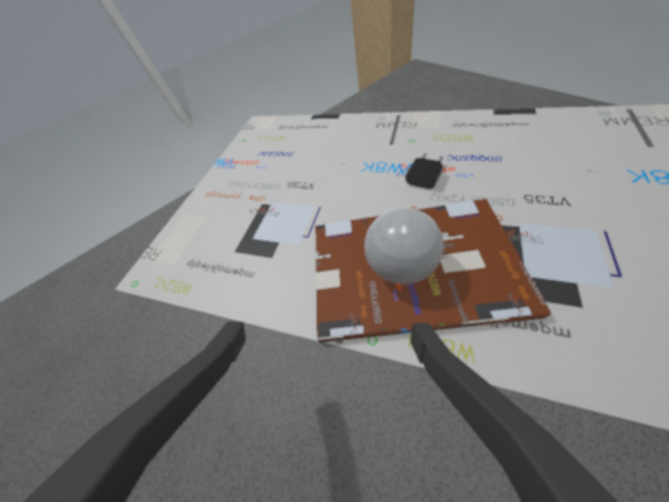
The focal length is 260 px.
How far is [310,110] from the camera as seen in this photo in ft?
6.964

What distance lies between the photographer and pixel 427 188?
0.279 m

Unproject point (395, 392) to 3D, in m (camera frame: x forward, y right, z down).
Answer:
(0.180, 0.043, 0.100)

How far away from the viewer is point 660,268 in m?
0.195

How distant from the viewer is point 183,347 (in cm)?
22.8

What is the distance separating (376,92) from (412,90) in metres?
0.057

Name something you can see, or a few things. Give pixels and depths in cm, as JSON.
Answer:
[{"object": "book", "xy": [444, 300], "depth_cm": 19.9}, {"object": "charger", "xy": [424, 171], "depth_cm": 27.1}, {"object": "ball", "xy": [404, 246], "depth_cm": 17.0}]

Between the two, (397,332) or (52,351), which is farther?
(52,351)

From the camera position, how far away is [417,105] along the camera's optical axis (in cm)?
38.3

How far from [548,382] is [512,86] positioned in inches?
15.54

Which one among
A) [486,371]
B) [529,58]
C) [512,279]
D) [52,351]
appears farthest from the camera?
[529,58]

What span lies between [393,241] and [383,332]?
0.073m

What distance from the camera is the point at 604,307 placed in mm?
186

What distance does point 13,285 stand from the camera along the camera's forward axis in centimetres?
154.4

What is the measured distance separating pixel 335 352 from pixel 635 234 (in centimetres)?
26.8

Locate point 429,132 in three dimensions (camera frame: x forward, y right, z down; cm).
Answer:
(34.0, 12.6, -15.7)

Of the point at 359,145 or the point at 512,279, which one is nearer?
the point at 512,279

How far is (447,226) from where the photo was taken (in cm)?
23.7
